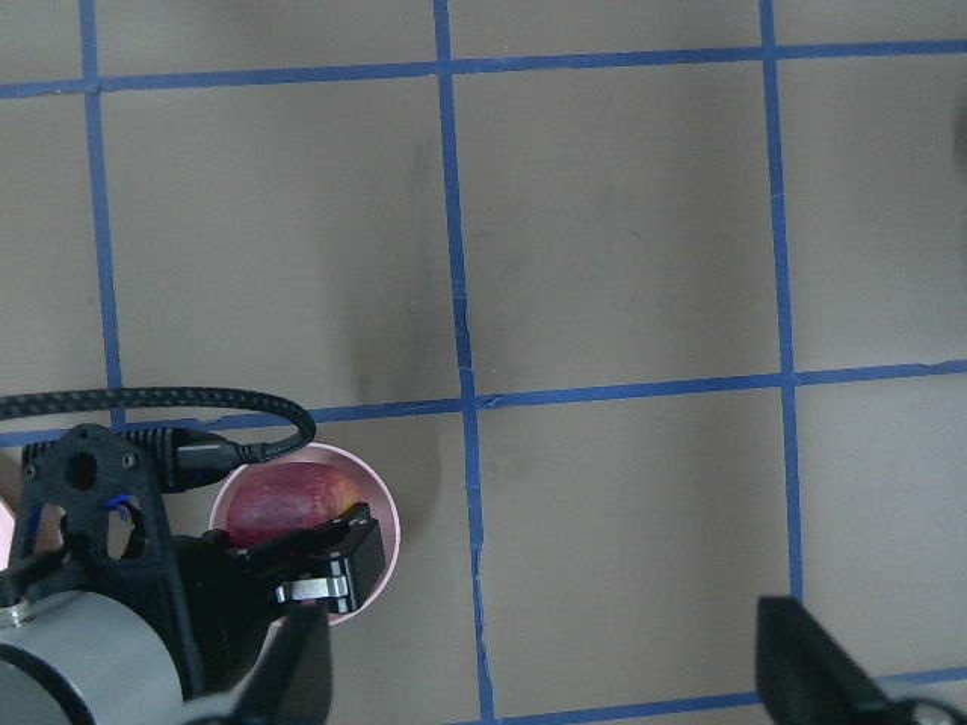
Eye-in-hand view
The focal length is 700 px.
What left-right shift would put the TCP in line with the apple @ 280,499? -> It comes to 13.6 cm left.
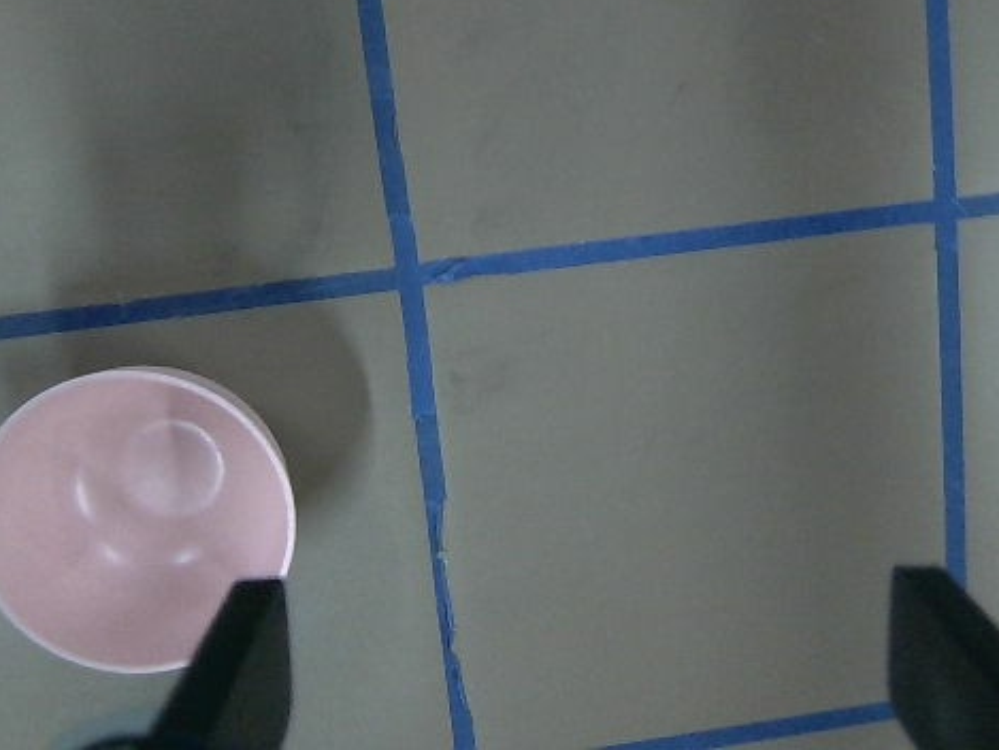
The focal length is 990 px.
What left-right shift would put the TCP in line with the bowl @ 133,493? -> It comes to 17.5 cm left.
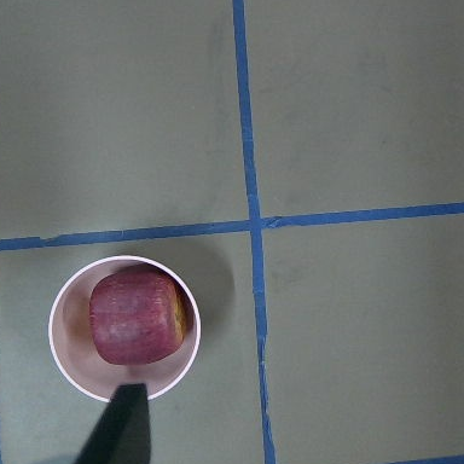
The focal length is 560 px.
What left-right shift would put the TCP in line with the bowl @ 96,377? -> It comes to 16.5 cm left.
